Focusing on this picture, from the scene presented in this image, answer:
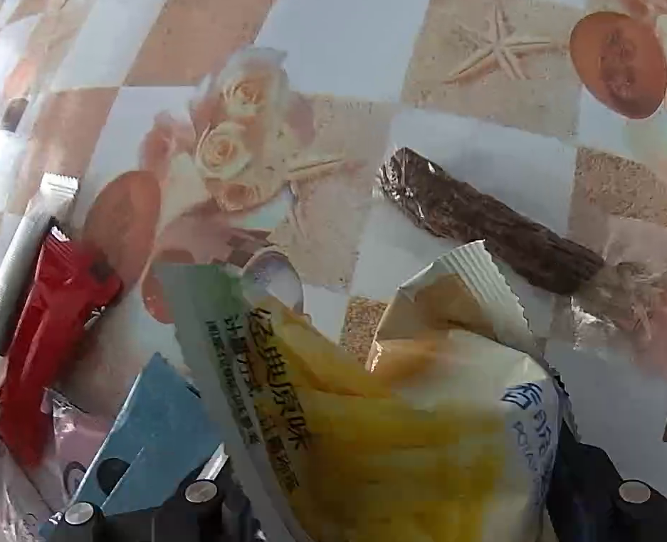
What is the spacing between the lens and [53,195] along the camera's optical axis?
0.170 m

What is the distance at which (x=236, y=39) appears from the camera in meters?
0.159

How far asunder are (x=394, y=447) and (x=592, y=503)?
0.041 meters

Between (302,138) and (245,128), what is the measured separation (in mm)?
23

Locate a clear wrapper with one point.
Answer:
(485, 227)

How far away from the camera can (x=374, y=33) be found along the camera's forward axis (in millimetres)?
146

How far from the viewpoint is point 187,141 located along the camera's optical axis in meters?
0.156

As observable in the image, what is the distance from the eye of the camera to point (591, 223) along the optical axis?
0.119 metres

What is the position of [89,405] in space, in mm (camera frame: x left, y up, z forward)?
(99, -50, 150)

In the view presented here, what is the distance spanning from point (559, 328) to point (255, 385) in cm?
9.3

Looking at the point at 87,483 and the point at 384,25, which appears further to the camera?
the point at 384,25

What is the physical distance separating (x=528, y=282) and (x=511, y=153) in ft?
0.139

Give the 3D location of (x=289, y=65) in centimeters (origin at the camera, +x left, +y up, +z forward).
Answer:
(1.9, 7.6, 15.1)

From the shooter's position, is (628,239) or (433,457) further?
(628,239)

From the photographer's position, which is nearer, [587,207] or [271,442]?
[271,442]

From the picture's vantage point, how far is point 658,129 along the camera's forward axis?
116mm

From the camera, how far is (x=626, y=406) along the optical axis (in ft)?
0.349

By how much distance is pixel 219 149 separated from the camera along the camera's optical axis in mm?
152
